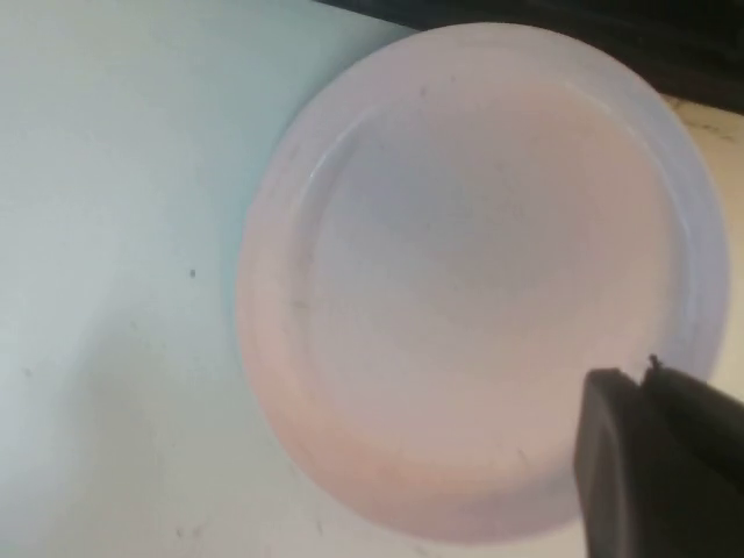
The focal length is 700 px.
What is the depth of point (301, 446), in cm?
29.9
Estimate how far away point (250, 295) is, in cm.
32.2
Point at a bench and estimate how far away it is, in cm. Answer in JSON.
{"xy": [106, 233], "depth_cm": 38.1}
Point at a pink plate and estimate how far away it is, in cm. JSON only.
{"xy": [477, 280], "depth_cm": 27.1}
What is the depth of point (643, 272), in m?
0.242
